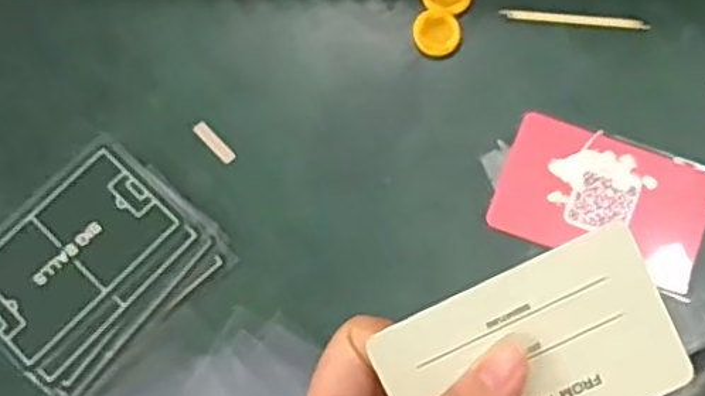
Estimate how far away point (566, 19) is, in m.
0.364
